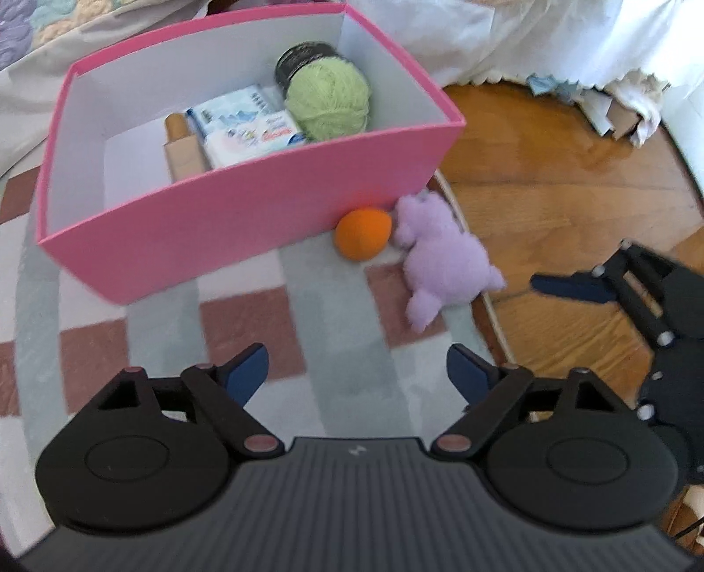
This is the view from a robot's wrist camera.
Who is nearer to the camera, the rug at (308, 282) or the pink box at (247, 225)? the pink box
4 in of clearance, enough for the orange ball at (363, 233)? yep
